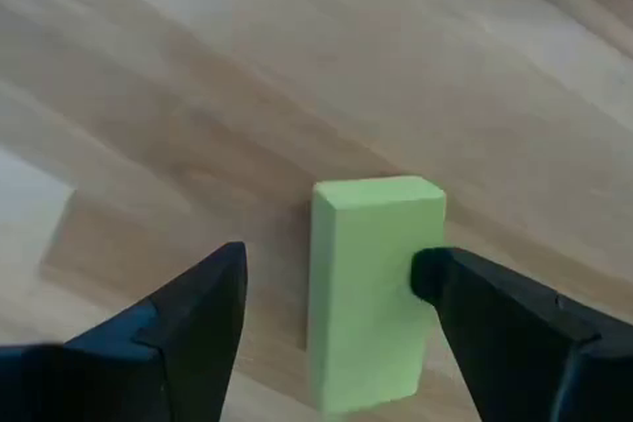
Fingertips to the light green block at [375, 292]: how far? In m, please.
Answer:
I estimate 0.011 m.
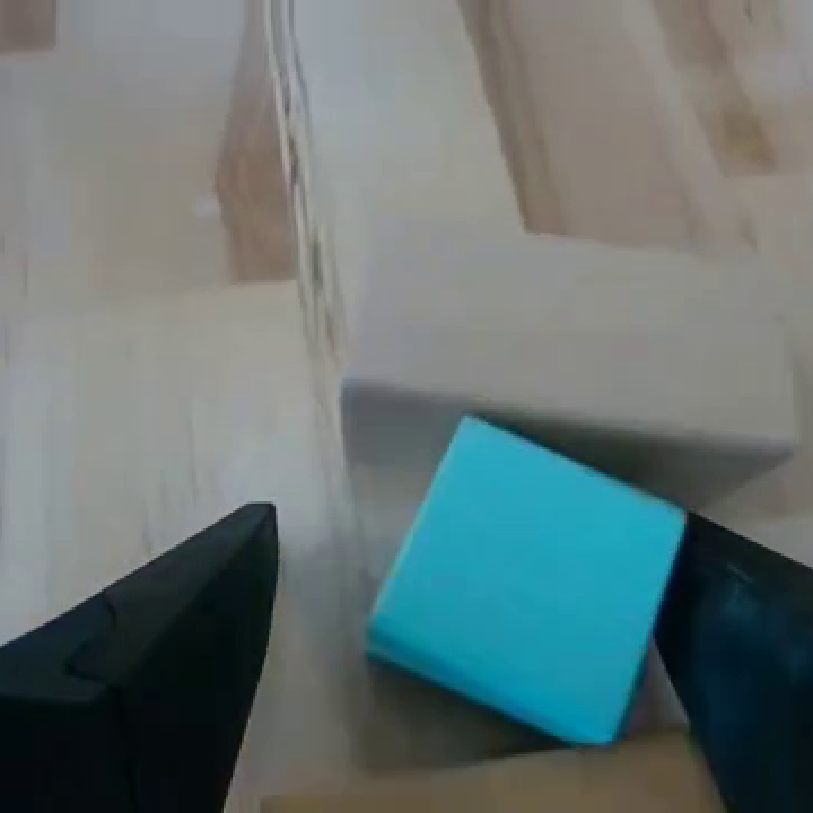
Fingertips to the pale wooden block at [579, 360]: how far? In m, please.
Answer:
I estimate 0.032 m.
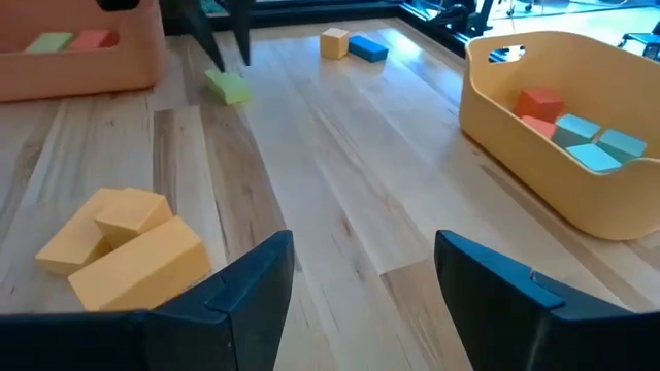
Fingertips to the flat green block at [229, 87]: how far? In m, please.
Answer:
I estimate 0.315 m.
